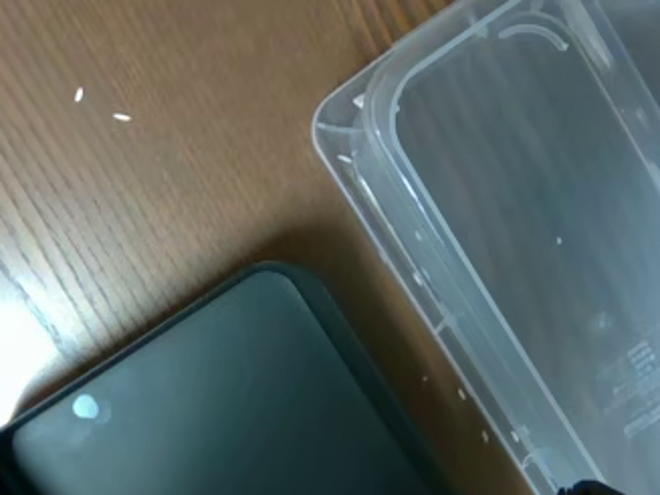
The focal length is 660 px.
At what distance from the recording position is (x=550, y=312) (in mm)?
335

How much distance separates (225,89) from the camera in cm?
30.0

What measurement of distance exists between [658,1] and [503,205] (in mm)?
117

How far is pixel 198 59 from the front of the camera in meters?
0.297

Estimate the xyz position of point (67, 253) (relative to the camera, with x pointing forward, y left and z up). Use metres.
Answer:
(0.294, 0.123, -0.003)

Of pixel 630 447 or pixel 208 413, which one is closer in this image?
pixel 208 413

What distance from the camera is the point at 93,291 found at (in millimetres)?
297

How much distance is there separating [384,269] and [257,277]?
0.200ft

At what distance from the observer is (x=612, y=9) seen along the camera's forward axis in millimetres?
327

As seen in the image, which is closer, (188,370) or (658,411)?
(188,370)

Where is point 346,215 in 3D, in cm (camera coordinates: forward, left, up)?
(31.5, -0.6, 1.5)

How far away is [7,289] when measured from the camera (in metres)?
0.290

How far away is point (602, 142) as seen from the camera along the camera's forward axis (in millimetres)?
332

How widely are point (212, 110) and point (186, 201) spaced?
43 millimetres

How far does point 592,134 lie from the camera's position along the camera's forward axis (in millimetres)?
331

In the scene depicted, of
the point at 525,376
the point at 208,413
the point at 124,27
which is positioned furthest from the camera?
the point at 525,376

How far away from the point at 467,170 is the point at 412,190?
0.090 ft

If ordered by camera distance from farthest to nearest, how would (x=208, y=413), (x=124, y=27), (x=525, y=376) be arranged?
(x=525, y=376) > (x=208, y=413) > (x=124, y=27)

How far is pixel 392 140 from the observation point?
1.033ft

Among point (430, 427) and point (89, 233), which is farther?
point (430, 427)

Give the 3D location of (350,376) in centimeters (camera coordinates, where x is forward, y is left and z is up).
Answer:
(32.2, -0.9, -6.4)

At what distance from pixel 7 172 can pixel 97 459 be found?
144 mm

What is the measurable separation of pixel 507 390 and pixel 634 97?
0.498 feet
